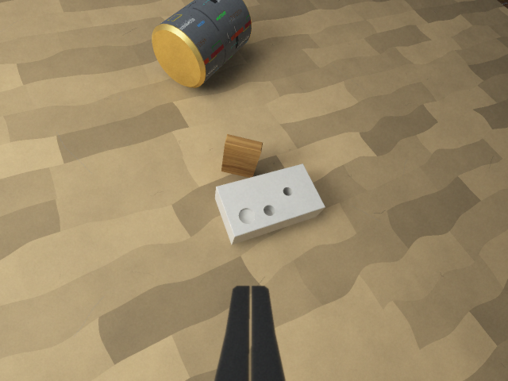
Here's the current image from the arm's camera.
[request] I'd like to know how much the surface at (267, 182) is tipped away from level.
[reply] Approx. 0 deg
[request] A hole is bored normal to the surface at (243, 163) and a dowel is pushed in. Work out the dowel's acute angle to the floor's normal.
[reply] Approx. 90 deg
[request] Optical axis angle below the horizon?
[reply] Approx. 62 deg
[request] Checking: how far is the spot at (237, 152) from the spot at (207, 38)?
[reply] Approx. 13.6 cm
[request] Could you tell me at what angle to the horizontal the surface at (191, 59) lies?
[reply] Approx. 89 deg
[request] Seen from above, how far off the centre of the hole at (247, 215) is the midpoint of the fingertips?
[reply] Approx. 8.5 cm
